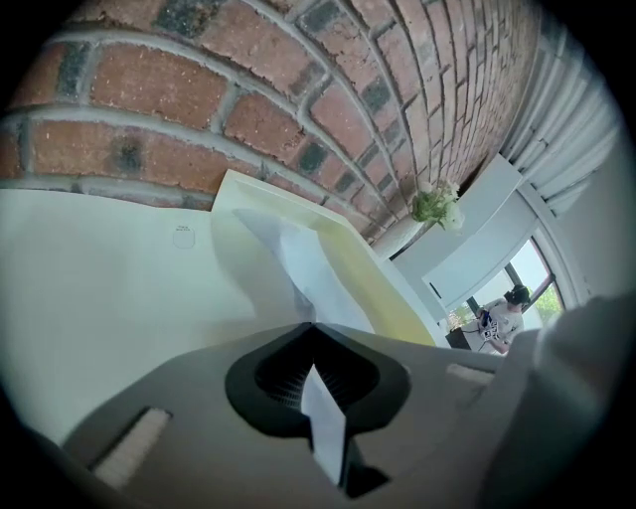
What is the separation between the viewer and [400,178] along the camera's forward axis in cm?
31.8

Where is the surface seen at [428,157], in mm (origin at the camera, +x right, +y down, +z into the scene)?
(295, -249, 300)

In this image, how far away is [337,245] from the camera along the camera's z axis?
0.859 ft

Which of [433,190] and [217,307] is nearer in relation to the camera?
[217,307]

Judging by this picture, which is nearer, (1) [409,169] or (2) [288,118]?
(2) [288,118]

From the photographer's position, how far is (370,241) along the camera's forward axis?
577 mm

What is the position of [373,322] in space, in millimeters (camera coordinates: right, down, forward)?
(83, 103, 200)

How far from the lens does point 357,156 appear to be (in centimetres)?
20.1

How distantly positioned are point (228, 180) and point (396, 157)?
293 mm

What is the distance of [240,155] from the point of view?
0.124 meters

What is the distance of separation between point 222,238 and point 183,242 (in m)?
0.040

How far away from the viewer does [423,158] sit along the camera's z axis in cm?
29.4

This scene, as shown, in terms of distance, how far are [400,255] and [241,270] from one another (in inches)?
48.89

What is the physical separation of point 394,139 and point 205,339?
35.5 cm

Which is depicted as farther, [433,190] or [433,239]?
[433,239]

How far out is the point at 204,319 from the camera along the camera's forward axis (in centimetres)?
8.8

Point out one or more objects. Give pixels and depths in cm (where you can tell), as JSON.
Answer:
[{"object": "cream box wall", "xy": [374, 274], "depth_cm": 22.0}, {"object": "person", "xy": [508, 313]}, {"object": "sheet", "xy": [299, 259]}]

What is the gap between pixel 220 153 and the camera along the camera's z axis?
11.0cm
